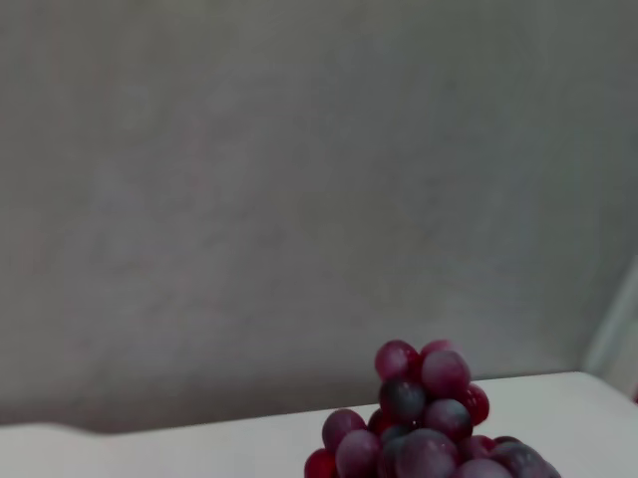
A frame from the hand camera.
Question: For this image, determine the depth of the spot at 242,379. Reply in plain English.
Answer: From the lens, the spot at 242,379 is about 23.1 inches away.

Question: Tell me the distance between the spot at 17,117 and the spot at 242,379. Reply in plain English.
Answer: The 3D distance between the spot at 17,117 and the spot at 242,379 comes to 12.2 inches.

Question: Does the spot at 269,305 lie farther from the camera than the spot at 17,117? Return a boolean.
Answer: true

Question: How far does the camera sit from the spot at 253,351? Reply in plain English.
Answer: The spot at 253,351 is at a depth of 22.8 inches.

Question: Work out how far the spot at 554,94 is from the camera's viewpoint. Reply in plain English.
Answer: The spot at 554,94 lies at roughly 23.3 inches from the camera.

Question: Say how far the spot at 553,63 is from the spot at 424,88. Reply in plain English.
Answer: The actual distance between the spot at 553,63 and the spot at 424,88 is close to 5.6 inches.

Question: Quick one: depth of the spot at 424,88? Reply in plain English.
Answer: The distance between the lens and the spot at 424,88 is 20.6 inches.

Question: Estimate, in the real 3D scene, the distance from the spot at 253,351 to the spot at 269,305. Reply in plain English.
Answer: The spot at 253,351 and the spot at 269,305 are 2.0 inches apart.

